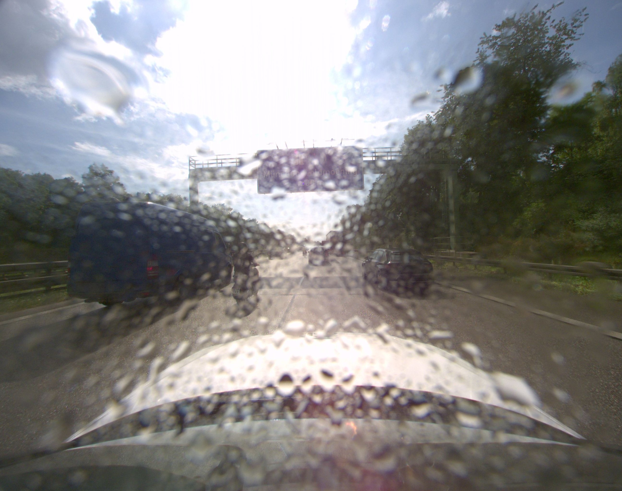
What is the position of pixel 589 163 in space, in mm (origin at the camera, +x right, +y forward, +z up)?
(14254, 12100, 4124)

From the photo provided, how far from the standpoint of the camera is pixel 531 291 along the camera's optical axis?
23.4ft

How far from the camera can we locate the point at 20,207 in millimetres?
42774

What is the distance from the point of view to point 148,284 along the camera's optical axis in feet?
16.6

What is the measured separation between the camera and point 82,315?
524 cm

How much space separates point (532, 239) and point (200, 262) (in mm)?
17794

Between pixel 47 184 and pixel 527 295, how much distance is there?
8161 centimetres

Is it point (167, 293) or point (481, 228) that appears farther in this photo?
point (481, 228)

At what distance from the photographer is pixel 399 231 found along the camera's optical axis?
4038cm

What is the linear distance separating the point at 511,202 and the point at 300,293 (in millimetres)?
19040

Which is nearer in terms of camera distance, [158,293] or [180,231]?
[158,293]

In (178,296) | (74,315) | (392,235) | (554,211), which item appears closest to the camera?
(74,315)

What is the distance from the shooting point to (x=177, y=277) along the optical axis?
638 centimetres

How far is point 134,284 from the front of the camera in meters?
4.82

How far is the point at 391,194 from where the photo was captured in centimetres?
3271

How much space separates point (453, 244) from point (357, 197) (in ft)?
27.1

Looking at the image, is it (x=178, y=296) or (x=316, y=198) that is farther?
(x=316, y=198)

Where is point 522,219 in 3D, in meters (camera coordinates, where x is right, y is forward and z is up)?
(12.95, 14.53, 1.50)

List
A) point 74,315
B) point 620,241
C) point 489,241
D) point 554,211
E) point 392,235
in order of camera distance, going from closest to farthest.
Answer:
point 74,315, point 620,241, point 554,211, point 489,241, point 392,235

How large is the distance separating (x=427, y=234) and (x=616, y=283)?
66.6 feet

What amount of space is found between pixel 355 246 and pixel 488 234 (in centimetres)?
4988

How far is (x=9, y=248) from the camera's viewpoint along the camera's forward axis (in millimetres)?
41437

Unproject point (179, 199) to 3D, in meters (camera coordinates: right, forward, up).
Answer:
(-38.02, 65.06, 12.24)
